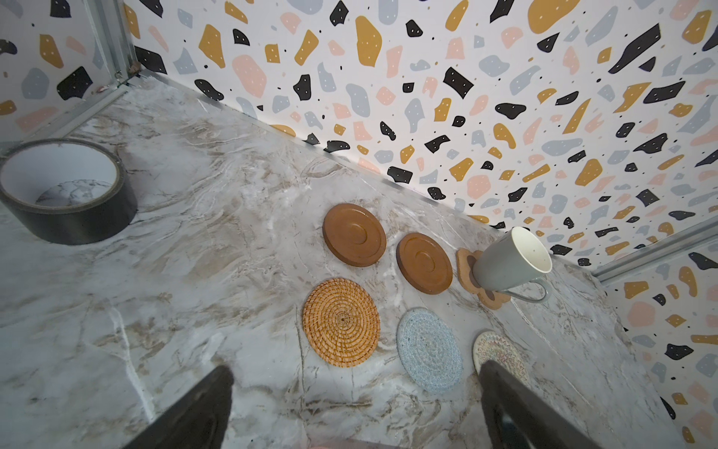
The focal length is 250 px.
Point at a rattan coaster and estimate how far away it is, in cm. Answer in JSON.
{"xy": [340, 315], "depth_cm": 33.2}
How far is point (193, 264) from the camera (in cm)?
29.6
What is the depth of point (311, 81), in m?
0.44
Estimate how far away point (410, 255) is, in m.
0.44
